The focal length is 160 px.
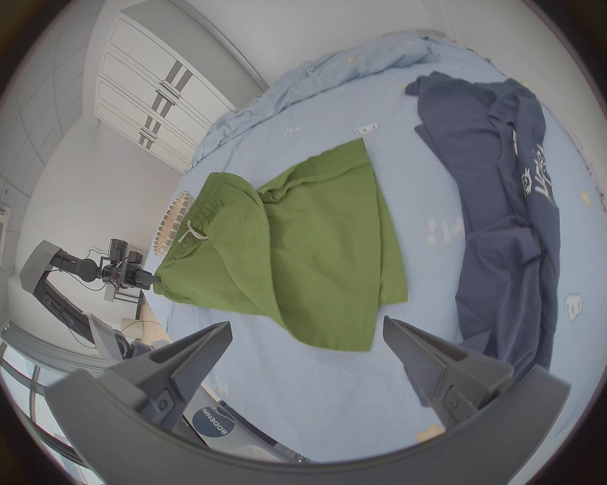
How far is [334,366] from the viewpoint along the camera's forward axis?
16.3 cm

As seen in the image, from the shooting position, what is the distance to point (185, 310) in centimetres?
36.7

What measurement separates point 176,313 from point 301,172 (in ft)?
1.70

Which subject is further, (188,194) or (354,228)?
(188,194)

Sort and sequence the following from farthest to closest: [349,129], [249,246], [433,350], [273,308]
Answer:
[349,129], [249,246], [273,308], [433,350]

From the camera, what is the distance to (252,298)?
205mm

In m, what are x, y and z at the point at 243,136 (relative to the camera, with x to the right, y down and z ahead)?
(-0.265, -0.475, 0.630)

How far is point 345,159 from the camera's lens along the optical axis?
257mm

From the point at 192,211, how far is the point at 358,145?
398 millimetres

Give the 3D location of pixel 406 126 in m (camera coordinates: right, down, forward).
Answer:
(0.191, -0.214, 0.229)

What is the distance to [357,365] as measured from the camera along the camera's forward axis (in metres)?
0.15

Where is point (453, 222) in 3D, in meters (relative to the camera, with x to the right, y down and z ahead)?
(0.178, -0.025, 0.150)

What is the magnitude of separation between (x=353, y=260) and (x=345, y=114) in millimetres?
366

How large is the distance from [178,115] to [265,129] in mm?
1384

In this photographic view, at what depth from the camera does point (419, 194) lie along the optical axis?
184 millimetres

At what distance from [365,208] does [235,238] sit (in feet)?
0.76

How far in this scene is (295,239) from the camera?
0.24m

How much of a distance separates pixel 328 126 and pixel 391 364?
1.502 feet

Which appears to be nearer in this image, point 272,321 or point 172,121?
point 272,321

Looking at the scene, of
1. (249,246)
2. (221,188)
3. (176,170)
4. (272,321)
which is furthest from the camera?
(176,170)

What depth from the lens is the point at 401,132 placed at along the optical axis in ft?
0.76

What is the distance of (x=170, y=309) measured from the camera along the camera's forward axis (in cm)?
41.5

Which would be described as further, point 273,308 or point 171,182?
point 171,182
